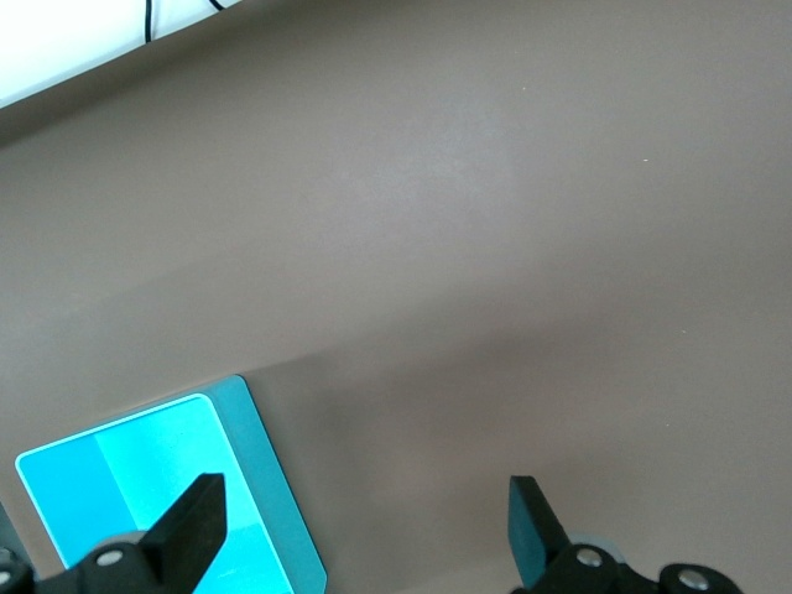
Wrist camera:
Prompt: State whether the bin seen at (261, 459) appears left or right of the gripper.
Response: Left.

Prompt: Compute the depth of the bin seen at (261, 459) in camera coordinates.
Response: About 0.561 metres.

